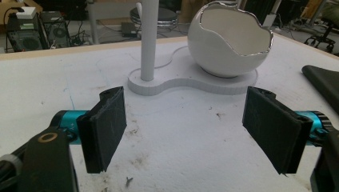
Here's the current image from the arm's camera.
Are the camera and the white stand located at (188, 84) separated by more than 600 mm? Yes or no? no
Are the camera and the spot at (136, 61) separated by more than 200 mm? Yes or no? yes
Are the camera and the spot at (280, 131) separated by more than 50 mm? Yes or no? yes
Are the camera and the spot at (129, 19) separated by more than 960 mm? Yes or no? yes
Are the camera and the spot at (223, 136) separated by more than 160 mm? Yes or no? yes
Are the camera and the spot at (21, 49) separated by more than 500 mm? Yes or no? yes
